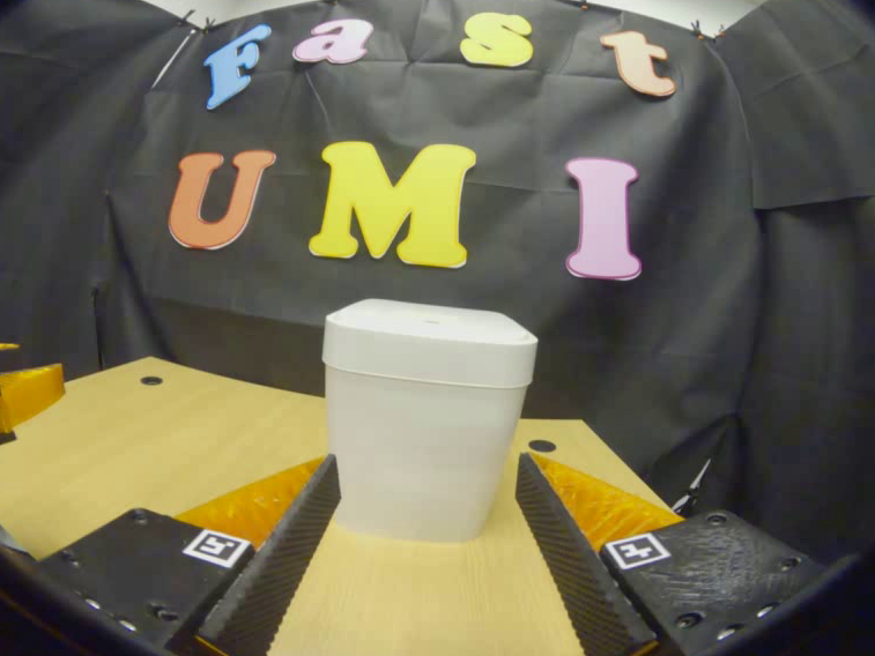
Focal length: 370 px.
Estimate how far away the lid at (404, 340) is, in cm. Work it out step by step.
True size ≈ 19.0 cm
Opposite edges: (325, 332), (534, 355)
Size in the image = √((534 − 325)² + (355 − 332)²) = 210 px
Depth = focal length × true size / size in the image = 370 × 19.0 / 210 = 33.5 cm
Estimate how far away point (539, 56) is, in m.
0.744
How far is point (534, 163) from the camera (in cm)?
75.6
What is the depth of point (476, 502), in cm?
34.9
